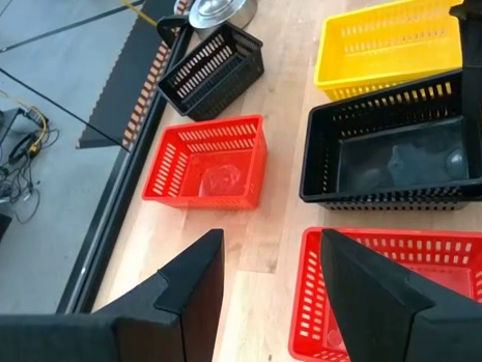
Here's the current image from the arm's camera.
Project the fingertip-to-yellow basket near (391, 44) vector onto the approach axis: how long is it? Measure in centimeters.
around 35.9 cm

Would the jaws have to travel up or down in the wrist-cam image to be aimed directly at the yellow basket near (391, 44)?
up

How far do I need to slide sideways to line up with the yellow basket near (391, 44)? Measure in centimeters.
17.7 cm right

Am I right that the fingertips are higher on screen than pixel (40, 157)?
no

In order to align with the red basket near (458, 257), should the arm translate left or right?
right

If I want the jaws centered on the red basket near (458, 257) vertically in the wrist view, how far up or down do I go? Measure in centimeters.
9.4 cm down

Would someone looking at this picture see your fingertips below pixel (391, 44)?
yes

